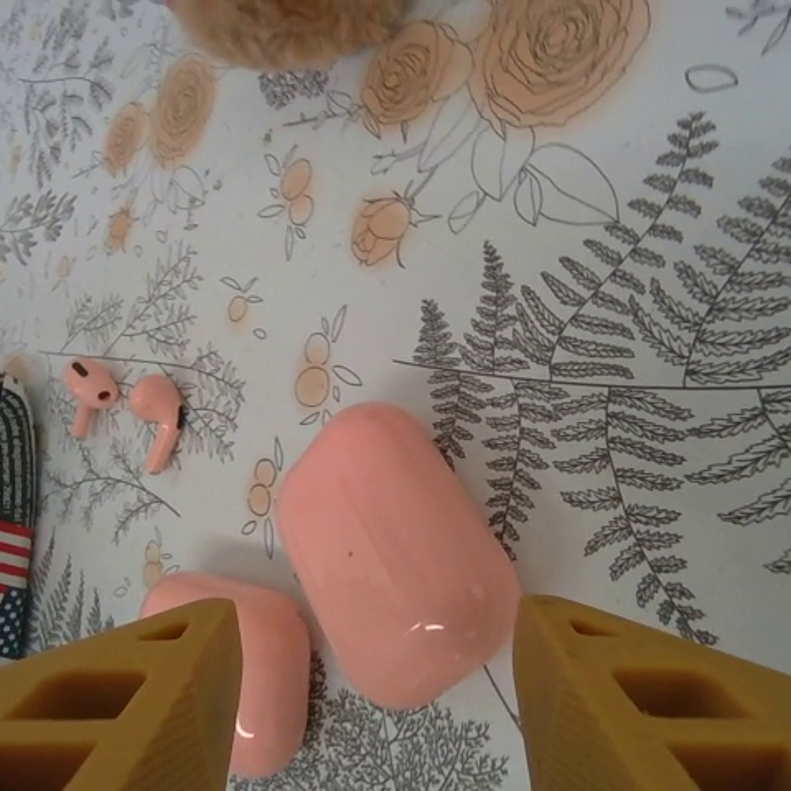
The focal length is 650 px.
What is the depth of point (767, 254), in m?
0.11
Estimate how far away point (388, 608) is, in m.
0.12
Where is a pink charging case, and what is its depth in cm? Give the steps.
Pixel: (411, 584)
Edges: (322, 430), (460, 677)
Size in pixels = sqrt((460 - 322)^2 + (677 - 430)^2) = 283 px
Real size: about 5.7 cm
Distance from the camera = focal length * real size / size in pixels = 650 * 5.7 / 283 = 13.1 cm
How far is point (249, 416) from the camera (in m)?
0.19
